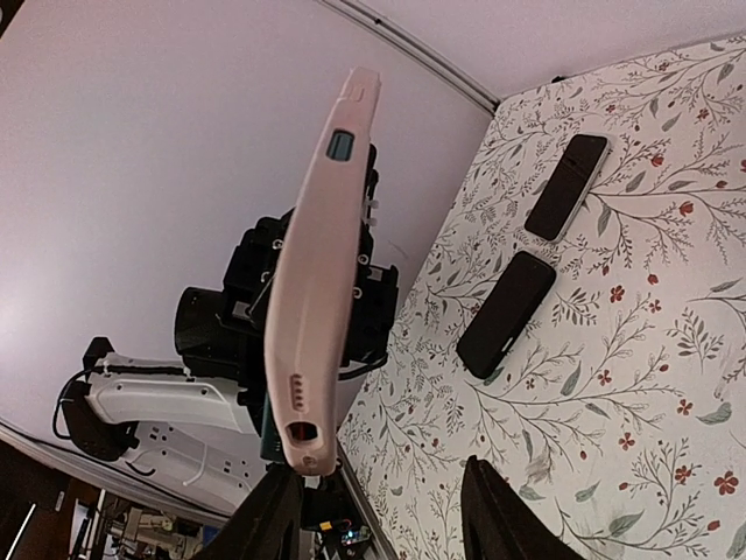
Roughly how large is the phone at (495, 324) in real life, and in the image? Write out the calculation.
Actual size ≈ 14.9 cm
Edges: (467, 368), (539, 260)
Size in pixels = sqrt((539 - 467)^2 + (368 - 260)^2) = 130 px
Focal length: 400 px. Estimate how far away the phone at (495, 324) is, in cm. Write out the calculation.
Depth = focal length * actual size / size in pixels = 400 * 14.9 / 130 = 45.8 cm
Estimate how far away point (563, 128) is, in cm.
48.4
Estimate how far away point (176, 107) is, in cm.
56.7
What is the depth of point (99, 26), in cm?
48.6
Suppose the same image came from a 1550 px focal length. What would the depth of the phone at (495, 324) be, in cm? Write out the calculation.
Depth = focal length * actual size / size in pixels = 1550 * 14.9 / 130 = 177.7 cm
